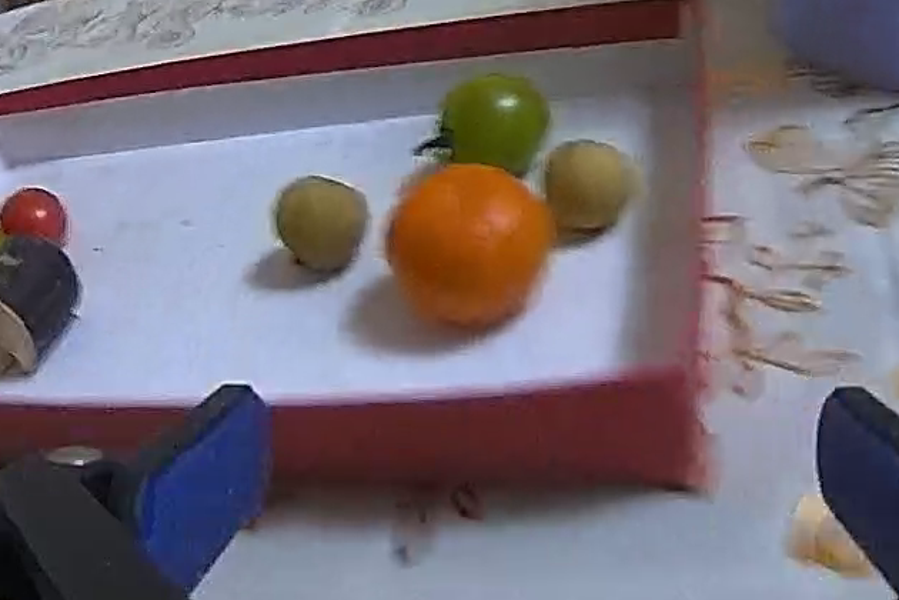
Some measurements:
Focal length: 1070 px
**Which has the shorter real-world length, the small green fruit at 323,213 or the orange at 473,233?**
small green fruit

**Which way across the photo must the small green fruit at 323,213 be dragged so that it reaches the orange at 473,233? Answer right or left.**
right

